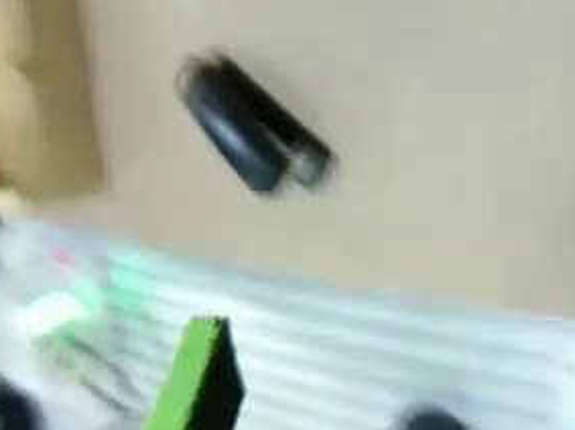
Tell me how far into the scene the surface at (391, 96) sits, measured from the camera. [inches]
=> 17.5 inches
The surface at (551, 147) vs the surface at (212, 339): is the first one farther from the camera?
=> yes
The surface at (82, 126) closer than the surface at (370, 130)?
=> no
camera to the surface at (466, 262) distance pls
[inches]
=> 17.4 inches
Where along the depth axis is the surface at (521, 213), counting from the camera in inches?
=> 16.2 inches
